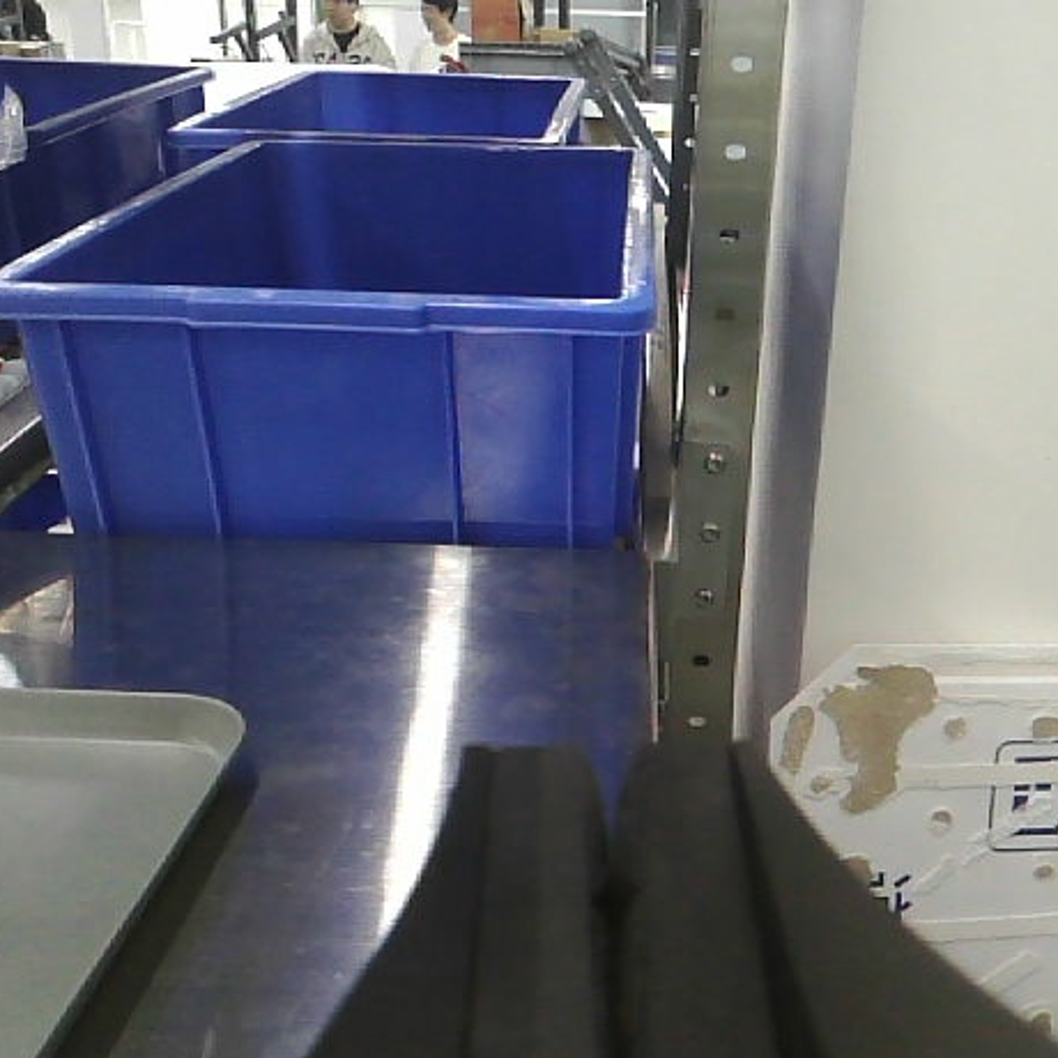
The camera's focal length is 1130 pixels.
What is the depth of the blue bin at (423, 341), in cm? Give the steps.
Actual size ≈ 32.4 cm
Opposite edges: (25, 331), (643, 348)
Apparent size = √((643 - 25)² + (348 - 331)²) = 618 px
Distance = focal length · actual size / apparent size = 1130 · 32.4 / 618 = 59.2 cm
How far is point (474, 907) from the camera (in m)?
0.087
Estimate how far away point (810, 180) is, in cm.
85.3
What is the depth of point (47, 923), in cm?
33.9
